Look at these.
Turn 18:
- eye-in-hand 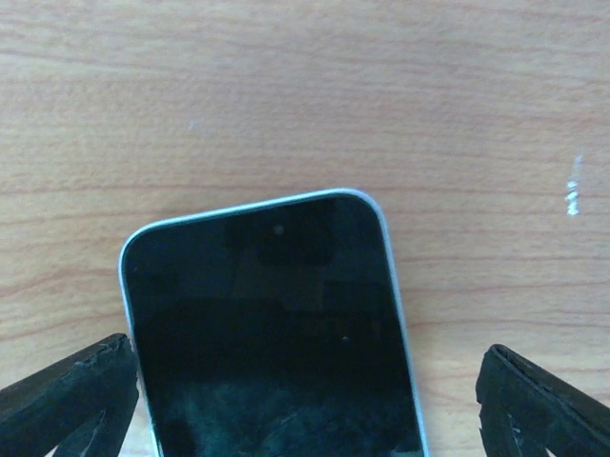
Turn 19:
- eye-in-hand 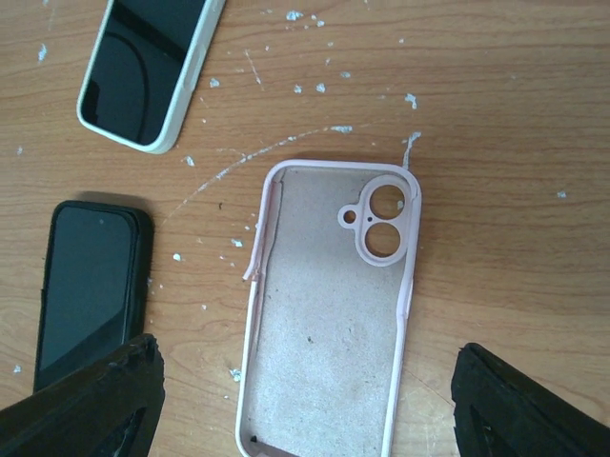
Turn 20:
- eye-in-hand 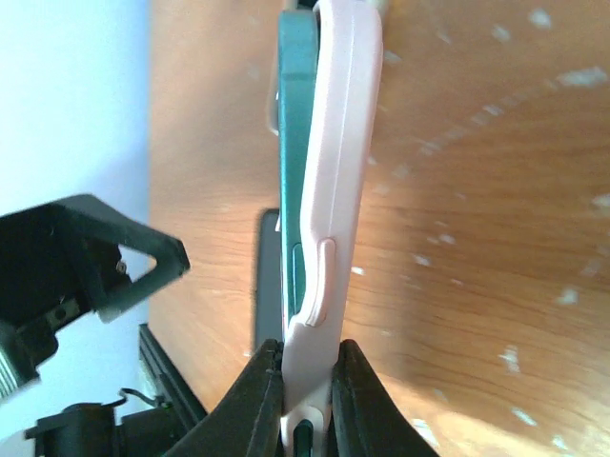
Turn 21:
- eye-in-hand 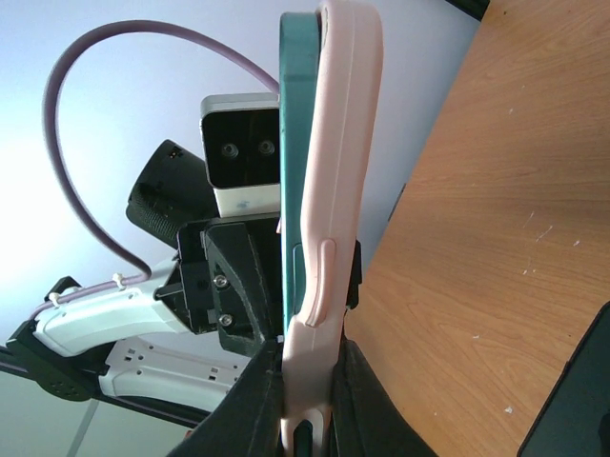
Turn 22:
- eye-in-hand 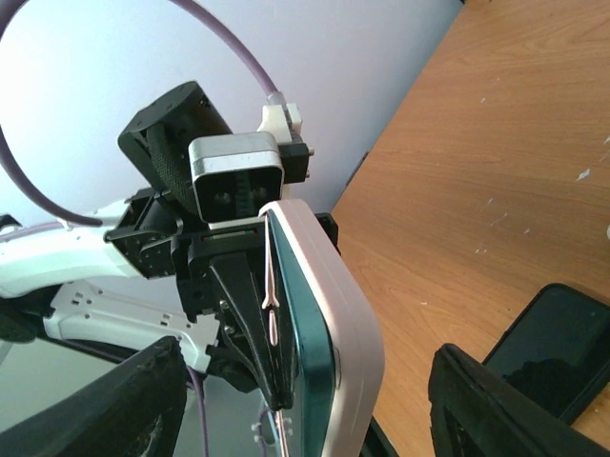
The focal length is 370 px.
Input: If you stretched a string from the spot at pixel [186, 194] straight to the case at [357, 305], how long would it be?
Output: distance from the spot at pixel [186, 194] to the case at [357, 305] is roughly 20.6 centimeters
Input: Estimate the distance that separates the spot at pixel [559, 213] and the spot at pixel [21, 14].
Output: Measured in 3D, the distance from the spot at pixel [559, 213] to the spot at pixel [21, 14] is 79.6 centimeters.
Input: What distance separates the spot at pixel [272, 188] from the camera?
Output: From the lens, the spot at pixel [272, 188] is about 18.5 centimeters away.
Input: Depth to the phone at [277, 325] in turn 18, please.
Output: The phone at [277, 325] in turn 18 has a depth from the camera of 10.1 centimeters.
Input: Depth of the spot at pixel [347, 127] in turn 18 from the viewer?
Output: Looking through the camera, the spot at pixel [347, 127] in turn 18 is about 11.0 centimeters away.
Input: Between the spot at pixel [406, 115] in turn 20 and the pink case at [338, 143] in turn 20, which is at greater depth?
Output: Between the spot at pixel [406, 115] in turn 20 and the pink case at [338, 143] in turn 20, the one lying at greater depth is the spot at pixel [406, 115] in turn 20.
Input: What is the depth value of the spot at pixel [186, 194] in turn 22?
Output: Relative to the camera, the spot at pixel [186, 194] in turn 22 sits at a depth of 26.5 centimeters.
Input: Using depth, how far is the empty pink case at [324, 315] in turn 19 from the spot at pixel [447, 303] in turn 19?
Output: The segment joining the empty pink case at [324, 315] in turn 19 and the spot at pixel [447, 303] in turn 19 has a length of 5.7 centimeters.
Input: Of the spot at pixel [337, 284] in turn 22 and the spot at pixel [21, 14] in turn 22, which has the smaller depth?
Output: Between the spot at pixel [337, 284] in turn 22 and the spot at pixel [21, 14] in turn 22, the one that comes first in depth is the spot at pixel [337, 284] in turn 22.
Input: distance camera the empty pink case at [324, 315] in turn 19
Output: Relative to the camera, the empty pink case at [324, 315] in turn 19 sits at a depth of 18.3 centimeters.
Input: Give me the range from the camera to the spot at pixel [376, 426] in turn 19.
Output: The estimated depth of the spot at pixel [376, 426] in turn 19 from the camera is 17.1 centimeters.
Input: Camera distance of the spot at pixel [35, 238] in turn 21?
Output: The distance between the lens and the spot at pixel [35, 238] in turn 21 is 72.0 centimeters.
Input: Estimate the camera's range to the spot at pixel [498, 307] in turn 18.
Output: The camera sees the spot at pixel [498, 307] in turn 18 at a depth of 11.4 centimeters.
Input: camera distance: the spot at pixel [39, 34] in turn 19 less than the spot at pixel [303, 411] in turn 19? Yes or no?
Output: no
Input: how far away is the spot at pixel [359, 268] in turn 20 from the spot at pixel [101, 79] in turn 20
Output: In the real scene, the spot at pixel [101, 79] in turn 20 and the spot at pixel [359, 268] in turn 20 are separated by 68.2 centimeters, point to point.
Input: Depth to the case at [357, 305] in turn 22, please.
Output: Seen from the camera, the case at [357, 305] in turn 22 lies at a depth of 8.9 centimeters.
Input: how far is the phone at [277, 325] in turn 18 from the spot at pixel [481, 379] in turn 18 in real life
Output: The straight-line distance between the spot at pixel [481, 379] in turn 18 and the phone at [277, 325] in turn 18 is 5.4 centimeters.
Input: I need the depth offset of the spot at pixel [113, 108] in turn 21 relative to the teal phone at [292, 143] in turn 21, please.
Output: The front-to-back separation from the teal phone at [292, 143] in turn 21 back to the spot at pixel [113, 108] in turn 21 is 62.4 centimeters.
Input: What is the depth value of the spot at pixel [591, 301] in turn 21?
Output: The spot at pixel [591, 301] in turn 21 appears at a camera distance of 28.8 centimeters.
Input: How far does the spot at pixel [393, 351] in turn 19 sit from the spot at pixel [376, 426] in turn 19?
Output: A straight line from the spot at pixel [376, 426] in turn 19 to the spot at pixel [393, 351] in turn 19 would be 3.6 centimeters long.
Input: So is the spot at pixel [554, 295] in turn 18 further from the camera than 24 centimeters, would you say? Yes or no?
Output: no
